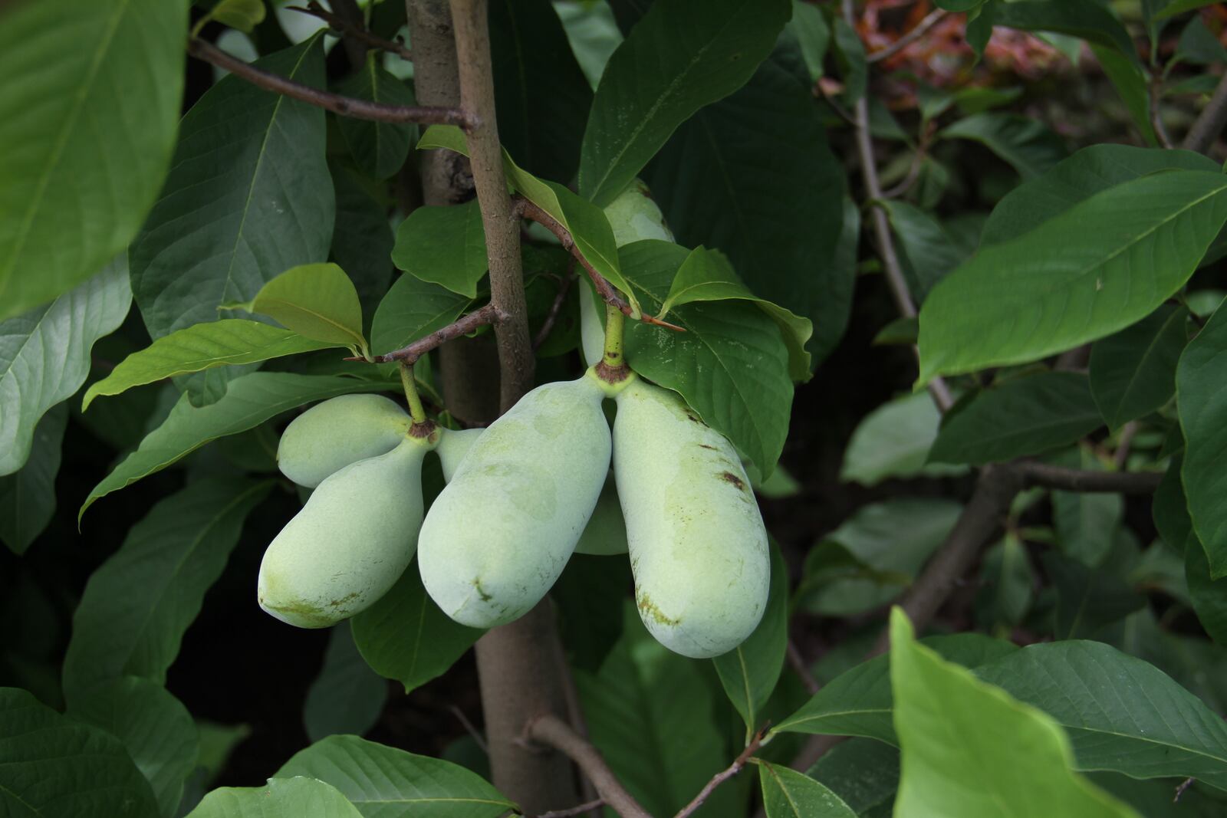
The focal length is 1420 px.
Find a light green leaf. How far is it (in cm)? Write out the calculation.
Pixel: (225, 421)
Edges: (77, 514), (396, 384)
Size in the image = √((396 − 77)² + (514 − 384)²) = 344 px
Real size ≈ 14.5 cm
Depth = focal length × real size ÷ size in the image = 1420 × 14.5 ÷ 344 = 59.9 cm
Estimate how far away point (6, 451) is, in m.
0.614
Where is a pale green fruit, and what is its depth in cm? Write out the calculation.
Pixel: (687, 525)
Edges: (646, 382), (722, 652)
Size in the image = √((722 − 646)² + (652 − 382)²) = 280 px
Real size ≈ 9.8 cm
Depth = focal length × real size ÷ size in the image = 1420 × 9.8 ÷ 280 = 49.7 cm
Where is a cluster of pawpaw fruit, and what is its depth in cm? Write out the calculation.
Pixel: (524, 511)
Edges: (304, 508), (760, 519)
Size in the image = √((760 − 304)² + (519 − 508)²) = 456 px
Real size ≈ 16.4 cm
Depth = focal length × real size ÷ size in the image = 1420 × 16.4 ÷ 456 = 51.1 cm
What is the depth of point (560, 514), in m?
0.495
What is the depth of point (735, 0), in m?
0.616
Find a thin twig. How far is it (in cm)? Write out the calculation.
Pixel: (325, 97)
Edges: (188, 53), (468, 126)
Size in the image = √((468 − 188)² + (126 − 53)²) = 289 px
Real size ≈ 10.0 cm
Depth = focal length × real size ÷ size in the image = 1420 × 10.0 ÷ 289 = 49.1 cm
